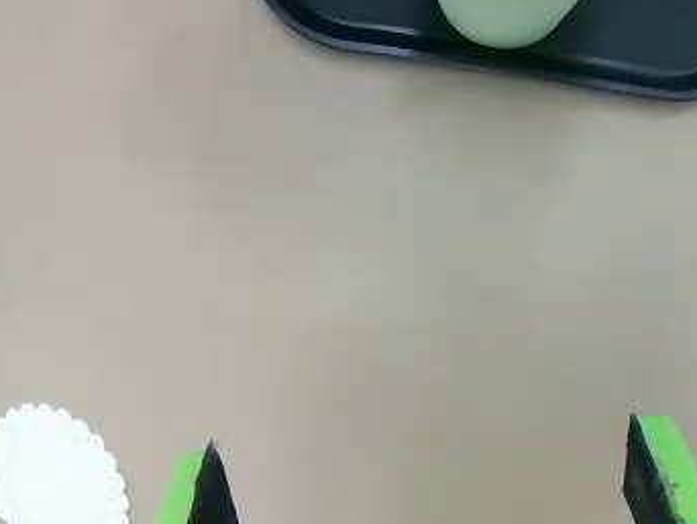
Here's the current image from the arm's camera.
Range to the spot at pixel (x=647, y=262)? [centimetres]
33.2
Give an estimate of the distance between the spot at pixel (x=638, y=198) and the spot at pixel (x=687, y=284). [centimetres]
4.9
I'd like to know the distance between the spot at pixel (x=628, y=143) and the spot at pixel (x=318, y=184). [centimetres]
15.1
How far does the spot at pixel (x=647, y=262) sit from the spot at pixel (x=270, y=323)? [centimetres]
18.5
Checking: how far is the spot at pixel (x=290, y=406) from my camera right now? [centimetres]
36.2
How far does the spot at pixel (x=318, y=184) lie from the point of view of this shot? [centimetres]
35.3
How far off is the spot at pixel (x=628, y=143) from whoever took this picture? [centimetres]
33.1
